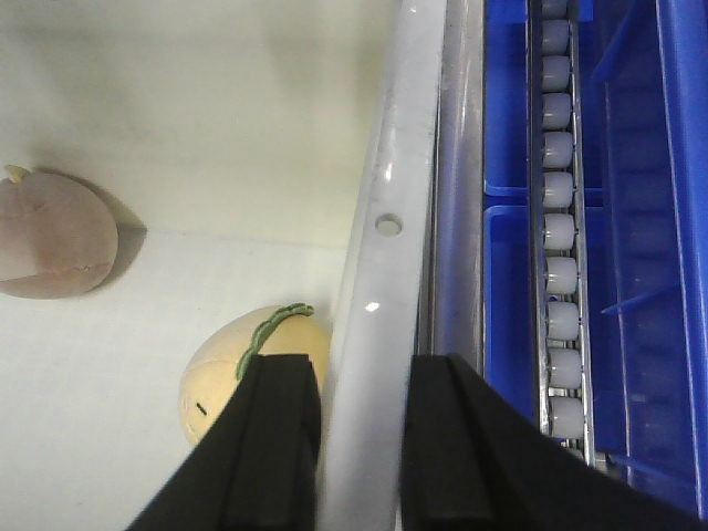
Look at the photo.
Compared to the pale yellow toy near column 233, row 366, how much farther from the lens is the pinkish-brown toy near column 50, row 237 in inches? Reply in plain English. Relative to the camera, the pinkish-brown toy near column 50, row 237 is deeper than the pale yellow toy near column 233, row 366 by 2.5 in.
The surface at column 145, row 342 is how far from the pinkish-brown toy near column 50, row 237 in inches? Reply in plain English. The surface at column 145, row 342 lies at a distance from the pinkish-brown toy near column 50, row 237 of about 3.4 in.
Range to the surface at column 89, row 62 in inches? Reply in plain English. As far as I can tell, the surface at column 89, row 62 is 10.4 in from the camera.
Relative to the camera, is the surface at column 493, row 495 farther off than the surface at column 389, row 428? no
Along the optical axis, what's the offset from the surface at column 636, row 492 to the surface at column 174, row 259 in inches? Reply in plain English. How much farther the surface at column 174, row 259 is than the surface at column 636, row 492 from the camera: 12.6 in.
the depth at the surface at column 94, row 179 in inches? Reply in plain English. The distance between the camera and the surface at column 94, row 179 comes out to 13.8 in.
